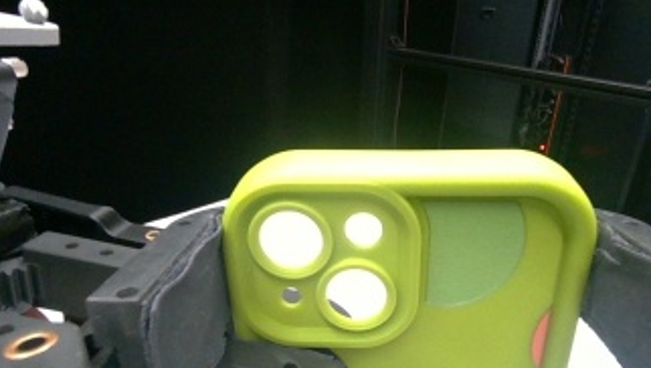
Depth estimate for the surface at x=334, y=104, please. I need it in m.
1.38 metres
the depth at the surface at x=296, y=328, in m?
0.10 metres
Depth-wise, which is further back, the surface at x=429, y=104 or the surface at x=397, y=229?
The surface at x=429, y=104
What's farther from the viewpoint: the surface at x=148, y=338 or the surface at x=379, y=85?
The surface at x=379, y=85
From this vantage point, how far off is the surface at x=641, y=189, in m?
1.46 metres
